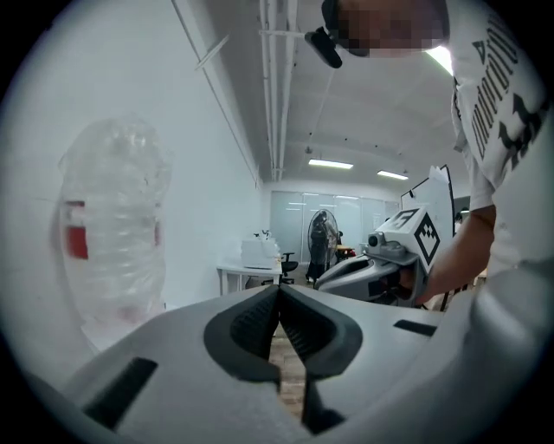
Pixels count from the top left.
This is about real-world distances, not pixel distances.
how far away is pixel (346, 241) from pixel (289, 218)
Use a full sentence. The distance from pixel (289, 218) to pixel (346, 241) is 2.04 meters.
please estimate depth for pixel (348, 231)
Use a full sentence. From the viewpoint of this photo, pixel (348, 231) is 4.02 meters away.
Along the viewing direction, how far away is pixel (346, 241)? Use a full sentence. The range from the camera to pixel (346, 241) is 3.99 meters.
Tell me the distance between pixel (242, 214) and pixel (206, 184). Use a full sentence. As the crow flies, pixel (242, 214) to pixel (206, 184) is 1.17 meters.
